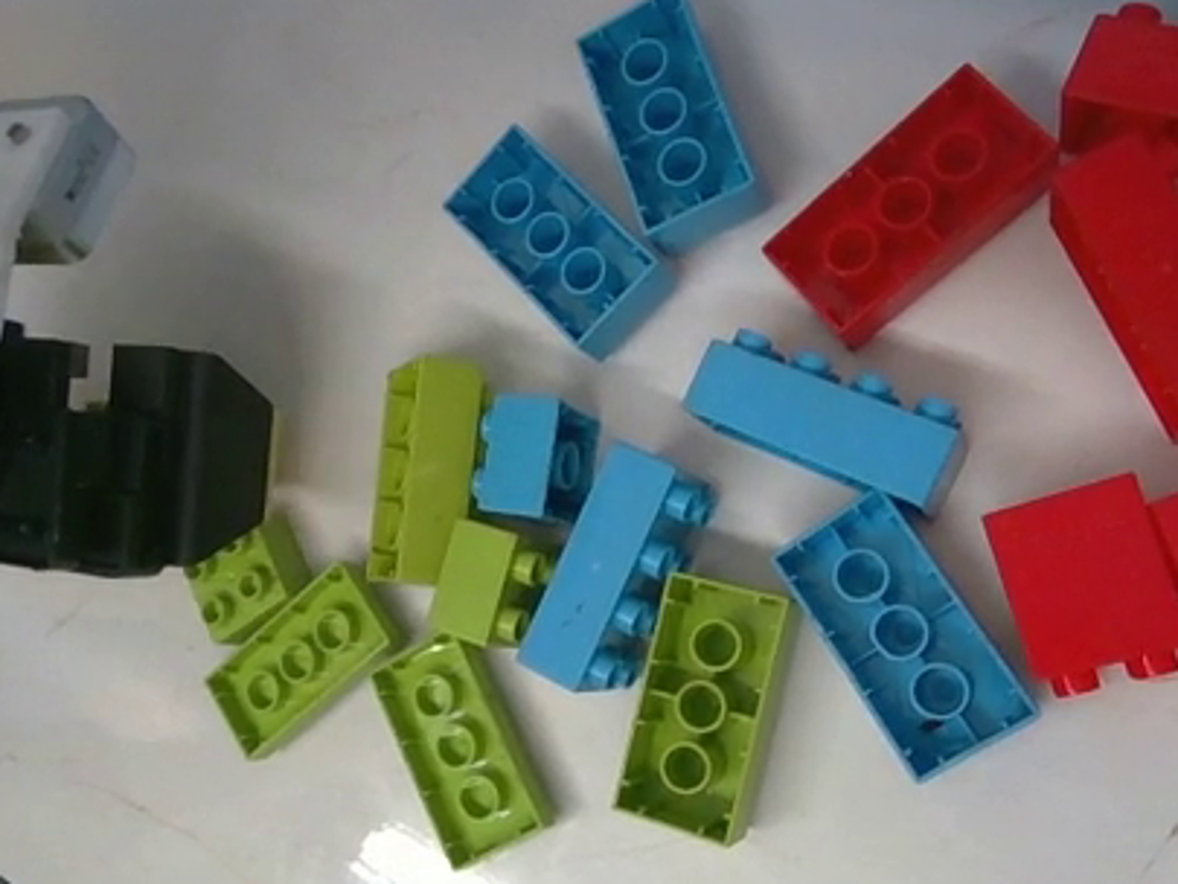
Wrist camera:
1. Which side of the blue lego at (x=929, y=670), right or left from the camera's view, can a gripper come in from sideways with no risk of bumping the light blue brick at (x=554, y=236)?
Right.
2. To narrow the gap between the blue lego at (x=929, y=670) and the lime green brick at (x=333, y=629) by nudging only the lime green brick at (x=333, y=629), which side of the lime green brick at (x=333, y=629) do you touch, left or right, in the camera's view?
Left.
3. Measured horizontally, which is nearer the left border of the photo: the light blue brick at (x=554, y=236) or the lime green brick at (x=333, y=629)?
The lime green brick.
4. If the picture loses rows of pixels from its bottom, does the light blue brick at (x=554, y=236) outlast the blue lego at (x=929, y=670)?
Yes.
